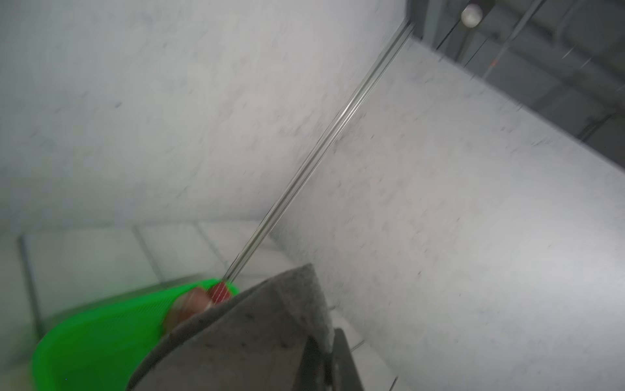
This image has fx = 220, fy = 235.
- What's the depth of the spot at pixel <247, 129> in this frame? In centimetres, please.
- about 48.1 cm
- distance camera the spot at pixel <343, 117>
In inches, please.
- about 24.7 in
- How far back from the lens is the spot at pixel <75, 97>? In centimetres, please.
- about 26.6 cm
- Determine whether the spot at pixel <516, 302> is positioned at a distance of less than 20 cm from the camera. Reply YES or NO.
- NO
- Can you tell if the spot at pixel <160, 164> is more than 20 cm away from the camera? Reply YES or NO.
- YES
